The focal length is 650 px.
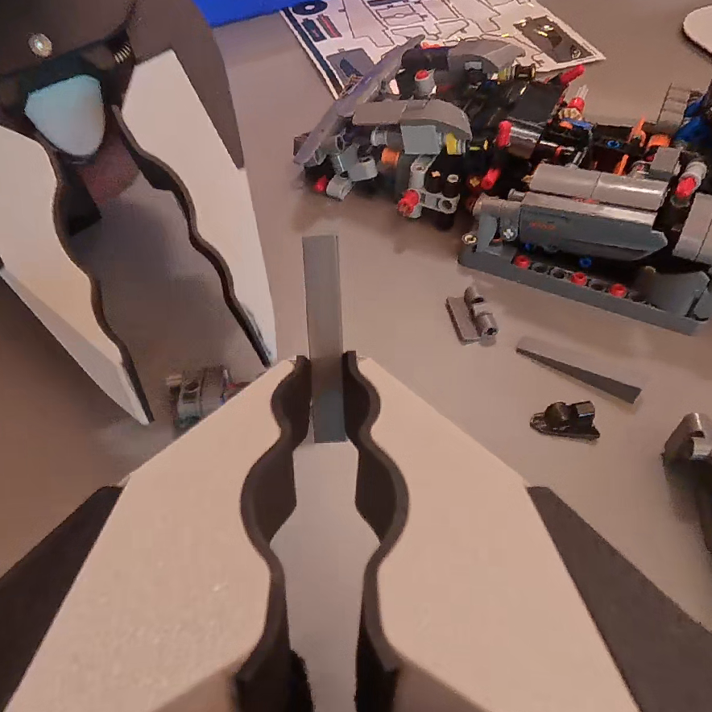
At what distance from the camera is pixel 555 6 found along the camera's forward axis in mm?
456

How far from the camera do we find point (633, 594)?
7.7cm

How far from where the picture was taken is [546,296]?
285 mm

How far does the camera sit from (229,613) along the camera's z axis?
2.81 inches

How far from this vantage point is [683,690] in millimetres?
65

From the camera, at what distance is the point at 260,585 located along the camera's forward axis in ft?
0.25

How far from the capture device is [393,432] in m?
0.10
